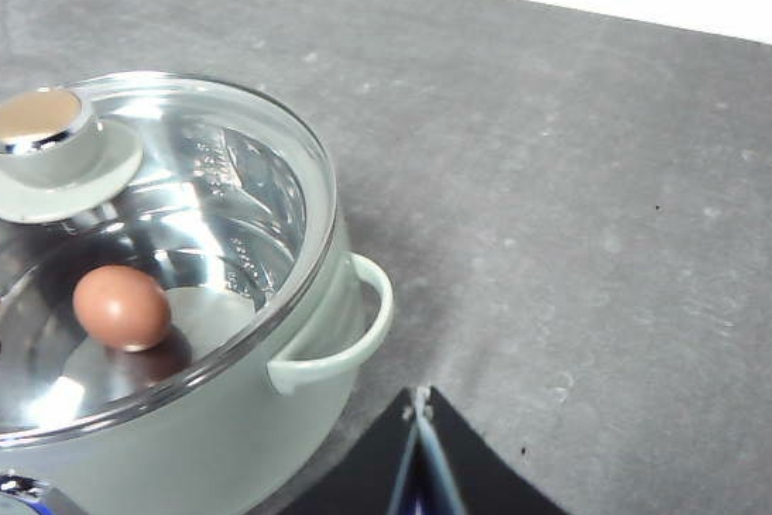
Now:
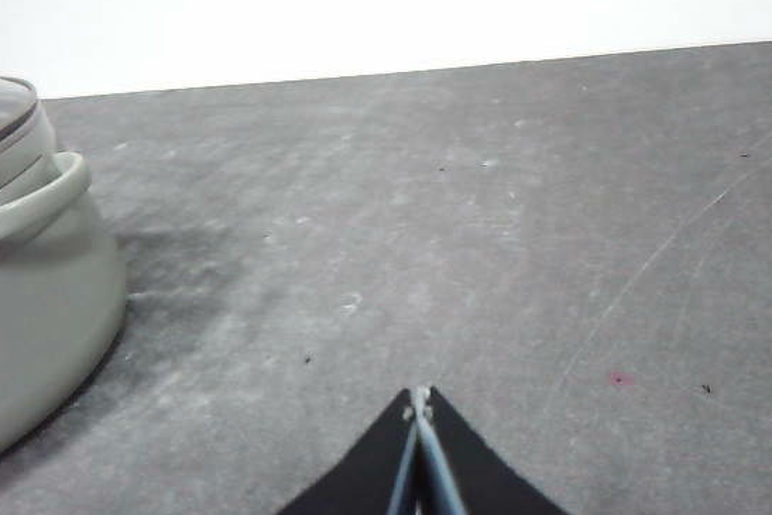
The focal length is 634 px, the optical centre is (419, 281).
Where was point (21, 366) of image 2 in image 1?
[301, 441]
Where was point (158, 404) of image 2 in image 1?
hidden
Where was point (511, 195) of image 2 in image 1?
[732, 274]
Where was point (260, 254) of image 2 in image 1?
[469, 283]
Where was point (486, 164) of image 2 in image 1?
[706, 214]
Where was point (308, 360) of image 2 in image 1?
[523, 451]
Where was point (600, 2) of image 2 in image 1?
out of view
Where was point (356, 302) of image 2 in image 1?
[568, 386]
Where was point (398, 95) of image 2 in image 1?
[609, 59]
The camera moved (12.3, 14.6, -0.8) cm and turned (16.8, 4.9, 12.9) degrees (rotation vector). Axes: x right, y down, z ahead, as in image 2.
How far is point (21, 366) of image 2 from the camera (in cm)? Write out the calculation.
Match in image 1: (301, 441)
Lens distortion: small
With the camera's turn undone = (301, 441) rotated by (-16.8, -4.9, -12.9) degrees = (292, 700)
Parallax in y = 700 - 366 = 334 px
Pixels from centre = 700 - 281 = 419 px
Depth = (focal length · move down - pixels from centre · move ahead) / parallax = (634 · 14.6 - 419 · (-0.8)) / 334 = (9256.4 - (-335.2)) / 334 = 9591.6 / 334 = 28.7 cm
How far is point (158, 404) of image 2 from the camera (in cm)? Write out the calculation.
Match in image 1: hidden, so can't triangulate
Depth by eye ≈ 32.8 cm
